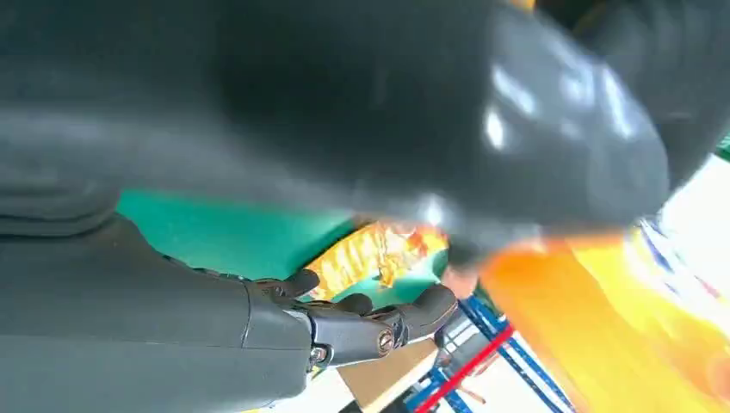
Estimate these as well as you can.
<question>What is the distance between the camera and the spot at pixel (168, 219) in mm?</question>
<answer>282 mm</answer>
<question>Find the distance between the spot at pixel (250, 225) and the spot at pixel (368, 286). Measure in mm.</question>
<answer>344 mm</answer>
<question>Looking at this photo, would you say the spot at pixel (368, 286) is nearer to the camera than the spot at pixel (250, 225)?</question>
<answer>no</answer>
